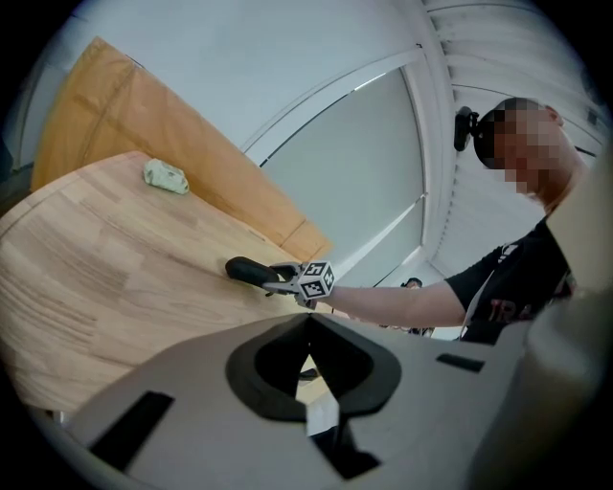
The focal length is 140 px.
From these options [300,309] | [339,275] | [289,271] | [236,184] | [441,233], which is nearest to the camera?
[289,271]

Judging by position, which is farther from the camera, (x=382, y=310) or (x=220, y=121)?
(x=220, y=121)

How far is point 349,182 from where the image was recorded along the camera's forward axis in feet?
3.792

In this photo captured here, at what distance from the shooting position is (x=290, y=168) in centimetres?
87.6

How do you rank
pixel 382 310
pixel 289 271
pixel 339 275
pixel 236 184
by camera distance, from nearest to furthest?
pixel 382 310 → pixel 289 271 → pixel 236 184 → pixel 339 275

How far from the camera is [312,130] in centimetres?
77.2

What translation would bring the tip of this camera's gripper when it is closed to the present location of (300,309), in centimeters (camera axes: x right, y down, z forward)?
(-3.6, 21.5, 43.2)

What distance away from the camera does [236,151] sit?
53.8 cm

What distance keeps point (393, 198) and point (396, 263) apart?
2113 mm

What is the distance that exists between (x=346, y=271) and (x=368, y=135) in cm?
174.4

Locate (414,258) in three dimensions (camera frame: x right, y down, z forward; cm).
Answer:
(273.9, 42.9, 320.3)

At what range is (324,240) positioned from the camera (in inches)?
44.52

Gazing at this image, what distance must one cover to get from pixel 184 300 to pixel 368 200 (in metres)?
1.562

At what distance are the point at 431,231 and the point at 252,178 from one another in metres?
3.406

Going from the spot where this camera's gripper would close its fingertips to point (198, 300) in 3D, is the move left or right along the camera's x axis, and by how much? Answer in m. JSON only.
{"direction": "left", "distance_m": 0.229}

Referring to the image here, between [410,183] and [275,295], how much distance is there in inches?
79.46

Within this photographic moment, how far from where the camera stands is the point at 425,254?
10.539 feet

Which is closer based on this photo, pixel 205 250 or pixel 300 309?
pixel 205 250

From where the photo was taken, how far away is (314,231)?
1.023 meters

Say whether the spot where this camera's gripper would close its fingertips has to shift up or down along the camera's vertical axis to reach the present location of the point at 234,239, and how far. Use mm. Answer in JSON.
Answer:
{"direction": "up", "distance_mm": 63}

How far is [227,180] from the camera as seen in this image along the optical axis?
58.8 centimetres

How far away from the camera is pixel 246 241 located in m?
0.612

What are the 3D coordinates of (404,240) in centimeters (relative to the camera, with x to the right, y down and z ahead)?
(190.0, -2.9, 251.6)

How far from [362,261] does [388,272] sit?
154.7 cm

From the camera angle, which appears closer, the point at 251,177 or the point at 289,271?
the point at 289,271

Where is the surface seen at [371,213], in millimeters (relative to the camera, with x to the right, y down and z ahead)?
(726, -323, 1552)

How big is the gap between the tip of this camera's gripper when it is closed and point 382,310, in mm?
313
